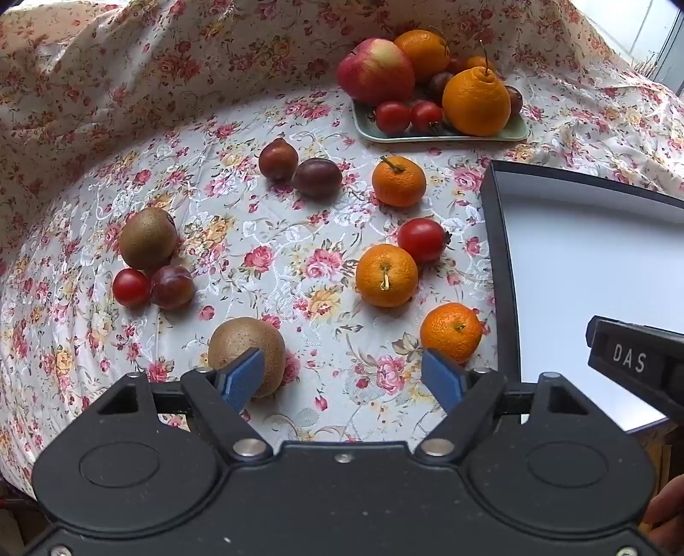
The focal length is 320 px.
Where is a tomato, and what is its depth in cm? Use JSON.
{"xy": [423, 238], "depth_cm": 21.5}
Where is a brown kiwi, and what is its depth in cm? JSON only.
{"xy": [148, 238], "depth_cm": 22.6}
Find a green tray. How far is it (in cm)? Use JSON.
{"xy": [516, 130], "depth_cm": 27.8}
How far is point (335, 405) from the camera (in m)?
0.204
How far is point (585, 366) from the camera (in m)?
0.191
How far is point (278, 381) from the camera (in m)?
0.192
